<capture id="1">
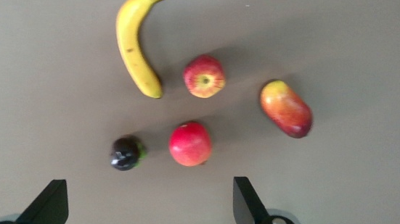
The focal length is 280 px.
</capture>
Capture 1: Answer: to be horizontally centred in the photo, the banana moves right.
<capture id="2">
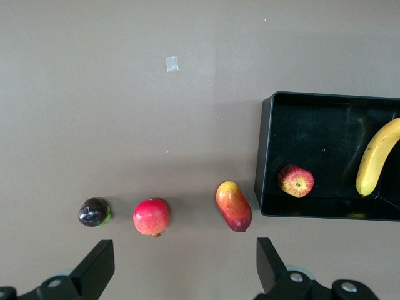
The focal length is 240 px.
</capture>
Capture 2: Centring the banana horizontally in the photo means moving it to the left.
